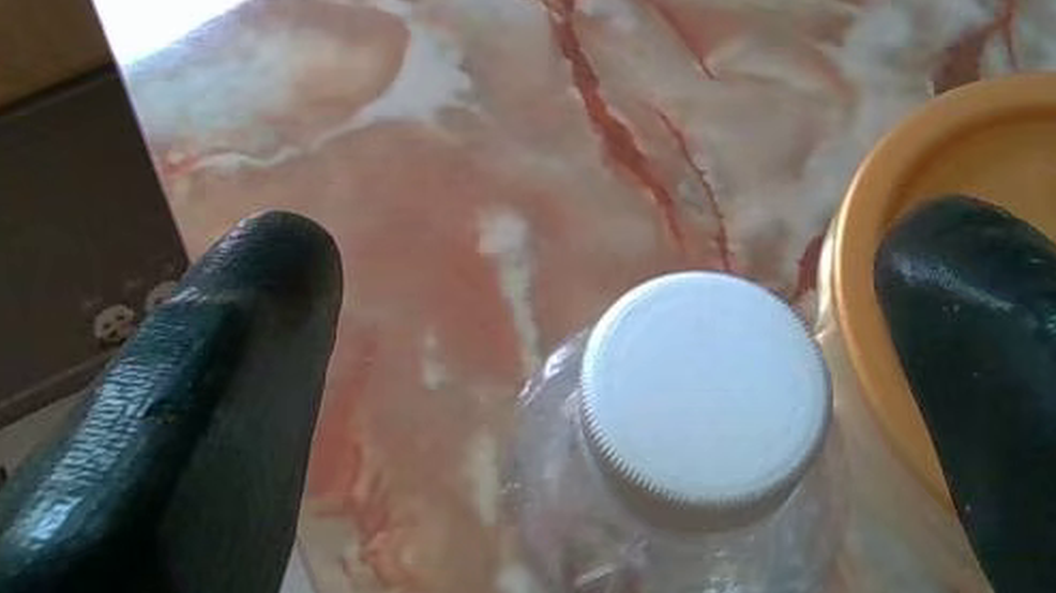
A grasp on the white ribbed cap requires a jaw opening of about 2.7 cm.
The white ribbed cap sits 9.5 cm from the camera.
